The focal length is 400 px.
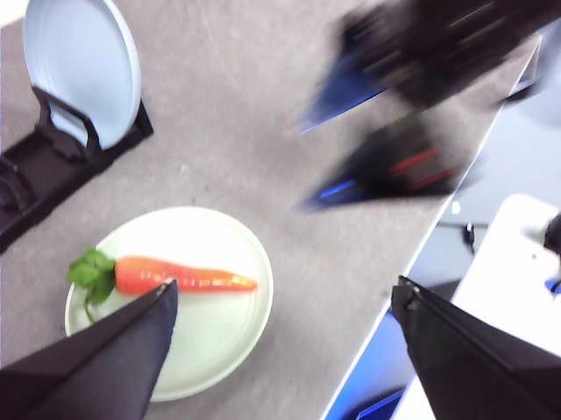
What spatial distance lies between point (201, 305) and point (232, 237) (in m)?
0.083

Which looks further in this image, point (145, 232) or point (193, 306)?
point (145, 232)

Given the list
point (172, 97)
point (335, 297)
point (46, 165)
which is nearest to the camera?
point (335, 297)

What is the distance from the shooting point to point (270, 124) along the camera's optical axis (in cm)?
55.7

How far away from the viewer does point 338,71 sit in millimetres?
240

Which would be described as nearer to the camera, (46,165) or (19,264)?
(19,264)

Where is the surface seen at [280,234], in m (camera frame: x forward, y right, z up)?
(0.459, -0.008, -0.027)

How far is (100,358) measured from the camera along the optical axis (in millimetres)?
86

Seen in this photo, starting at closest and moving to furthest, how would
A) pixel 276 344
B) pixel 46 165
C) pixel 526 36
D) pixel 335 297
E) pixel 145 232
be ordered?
1. pixel 526 36
2. pixel 276 344
3. pixel 335 297
4. pixel 145 232
5. pixel 46 165

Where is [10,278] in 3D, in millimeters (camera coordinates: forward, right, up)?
(427, -295, -73)

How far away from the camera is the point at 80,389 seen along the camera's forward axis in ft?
0.260

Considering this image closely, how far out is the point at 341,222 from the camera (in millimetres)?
467

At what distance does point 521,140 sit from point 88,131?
156.1 cm

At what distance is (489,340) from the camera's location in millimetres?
89

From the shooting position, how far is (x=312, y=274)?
430mm

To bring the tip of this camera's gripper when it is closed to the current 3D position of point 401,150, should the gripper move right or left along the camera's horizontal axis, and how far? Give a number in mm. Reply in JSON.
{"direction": "right", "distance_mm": 61}

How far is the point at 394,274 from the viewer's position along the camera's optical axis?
42.9cm

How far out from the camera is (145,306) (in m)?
0.107

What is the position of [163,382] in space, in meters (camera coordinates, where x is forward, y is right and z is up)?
(0.367, -0.113, -0.158)

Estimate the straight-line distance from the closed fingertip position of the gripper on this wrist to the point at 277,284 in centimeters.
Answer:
29.6

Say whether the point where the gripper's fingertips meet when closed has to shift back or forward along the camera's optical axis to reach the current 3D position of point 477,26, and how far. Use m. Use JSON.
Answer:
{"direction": "forward", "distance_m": 0.061}

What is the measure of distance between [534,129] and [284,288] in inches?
61.25

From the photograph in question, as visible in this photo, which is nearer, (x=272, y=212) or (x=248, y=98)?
(x=272, y=212)

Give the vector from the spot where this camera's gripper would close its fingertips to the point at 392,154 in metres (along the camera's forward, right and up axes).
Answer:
(0.083, 0.057, 0.057)

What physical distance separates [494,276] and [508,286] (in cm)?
1.6

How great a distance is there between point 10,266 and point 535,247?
1.878ft

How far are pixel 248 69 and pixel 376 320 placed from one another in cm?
42.8
